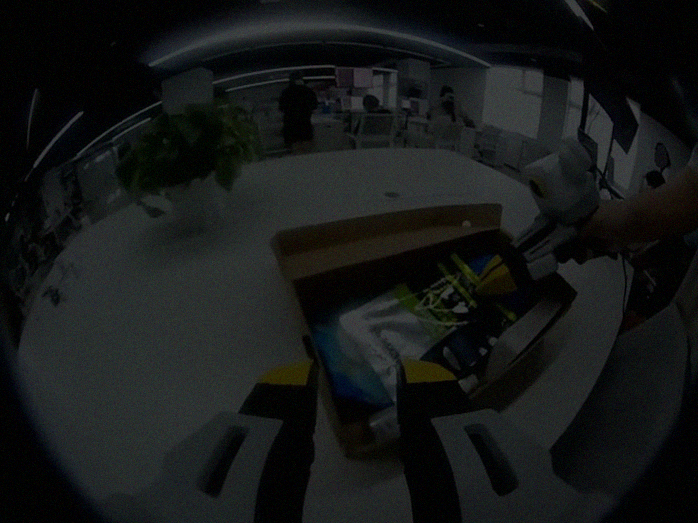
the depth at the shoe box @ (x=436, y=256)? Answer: Around 26 cm
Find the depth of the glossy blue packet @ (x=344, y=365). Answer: Around 19 cm
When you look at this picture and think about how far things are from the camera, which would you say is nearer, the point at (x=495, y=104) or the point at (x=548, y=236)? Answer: The point at (x=548, y=236)
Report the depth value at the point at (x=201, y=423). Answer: Around 15 cm
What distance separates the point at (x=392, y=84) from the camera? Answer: Around 463 cm
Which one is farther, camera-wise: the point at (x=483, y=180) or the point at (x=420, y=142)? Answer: The point at (x=420, y=142)
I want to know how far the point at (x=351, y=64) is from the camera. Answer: Around 440 cm
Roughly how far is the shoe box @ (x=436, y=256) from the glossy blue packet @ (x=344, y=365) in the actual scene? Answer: Around 16 cm
